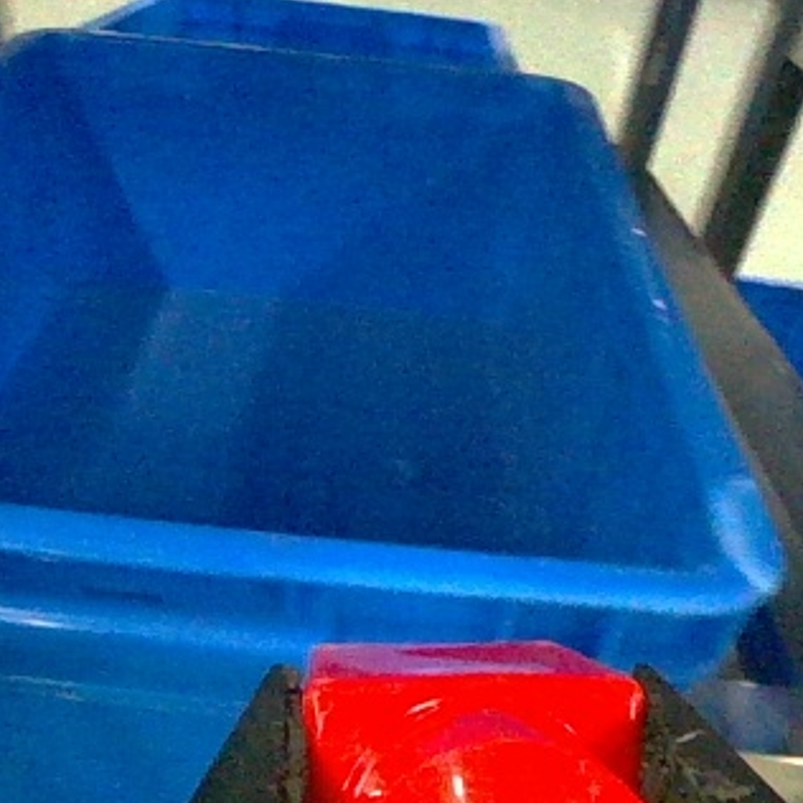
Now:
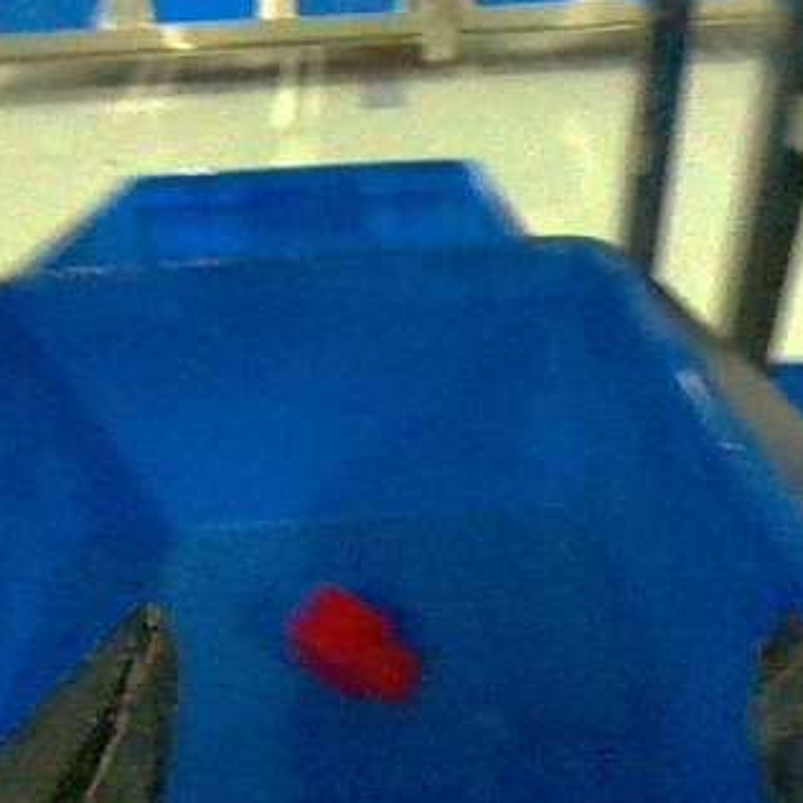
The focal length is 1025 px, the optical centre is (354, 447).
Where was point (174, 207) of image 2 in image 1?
[211, 20]
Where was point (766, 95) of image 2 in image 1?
[776, 5]
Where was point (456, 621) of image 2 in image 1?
[392, 391]
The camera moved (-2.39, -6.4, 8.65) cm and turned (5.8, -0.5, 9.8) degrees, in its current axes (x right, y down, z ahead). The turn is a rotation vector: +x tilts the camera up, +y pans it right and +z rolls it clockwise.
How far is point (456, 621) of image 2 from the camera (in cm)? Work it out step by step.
Match in image 1: (392, 391)
Lens distortion: small
With the camera's turn undone = (392, 391) rotated by (-5.8, 0.5, -9.8) degrees = (400, 488)
Disparity in y = 488 - 621 = -133 px
Pixels from centre = 488 - 447 = 41 px
Depth = (focal length * move down - pixels from centre * move ahead) / disparity = (1025 * (-6.4) - 41 * 8.65) / (-133) = (-6560 - 354.65) / (-133) = -6914.65 / (-133) = 52.0 cm
